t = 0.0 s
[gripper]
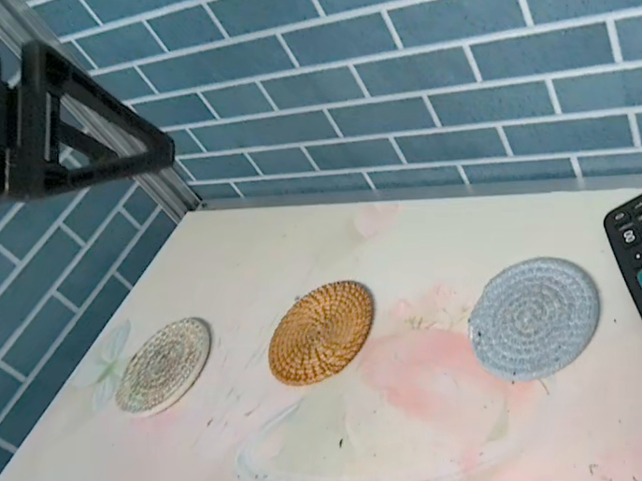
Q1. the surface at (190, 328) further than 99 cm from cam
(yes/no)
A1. No.

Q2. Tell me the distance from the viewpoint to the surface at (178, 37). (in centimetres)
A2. 73.0 cm.

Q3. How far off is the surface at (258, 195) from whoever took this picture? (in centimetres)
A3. 87.8 cm.

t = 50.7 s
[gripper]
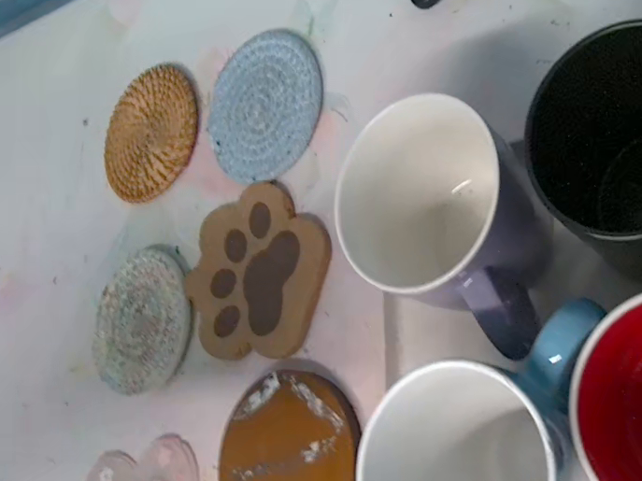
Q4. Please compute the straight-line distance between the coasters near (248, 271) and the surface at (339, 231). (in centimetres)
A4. 17.3 cm.

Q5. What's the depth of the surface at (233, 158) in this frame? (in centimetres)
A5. 50.7 cm.

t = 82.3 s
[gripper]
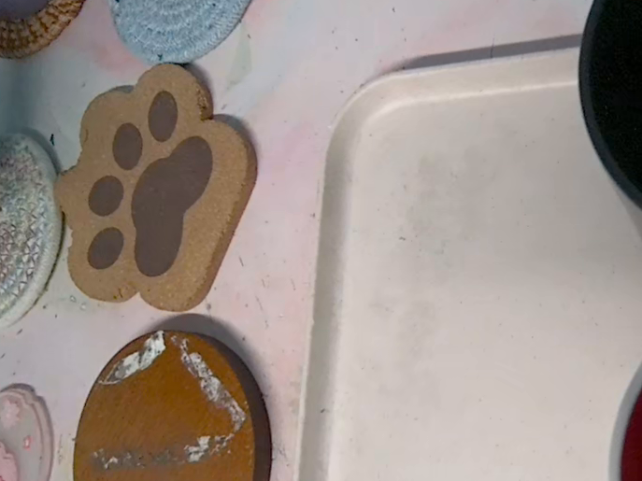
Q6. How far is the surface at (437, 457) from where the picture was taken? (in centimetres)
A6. 24.0 cm.

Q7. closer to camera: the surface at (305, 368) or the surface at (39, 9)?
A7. The surface at (305, 368).

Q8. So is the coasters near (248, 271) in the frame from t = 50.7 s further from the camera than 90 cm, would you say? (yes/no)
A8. No.

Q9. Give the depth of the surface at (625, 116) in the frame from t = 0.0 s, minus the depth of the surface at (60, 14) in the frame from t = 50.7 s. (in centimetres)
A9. -21.1 cm.

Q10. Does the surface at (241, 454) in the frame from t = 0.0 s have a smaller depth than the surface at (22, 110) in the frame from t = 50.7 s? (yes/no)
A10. Yes.

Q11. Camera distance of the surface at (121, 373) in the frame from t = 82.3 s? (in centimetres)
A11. 33.4 cm.

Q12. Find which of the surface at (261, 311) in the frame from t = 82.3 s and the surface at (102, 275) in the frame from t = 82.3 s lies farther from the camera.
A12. The surface at (102, 275) in the frame from t = 82.3 s.

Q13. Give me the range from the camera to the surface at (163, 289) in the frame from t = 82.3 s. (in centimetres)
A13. 33.8 cm.

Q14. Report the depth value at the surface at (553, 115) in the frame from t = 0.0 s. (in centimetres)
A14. 54.8 cm.

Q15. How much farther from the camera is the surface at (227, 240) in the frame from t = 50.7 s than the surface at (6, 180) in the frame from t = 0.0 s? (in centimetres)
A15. 16.7 cm.

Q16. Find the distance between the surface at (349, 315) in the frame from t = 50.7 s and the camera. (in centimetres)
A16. 41.3 cm.

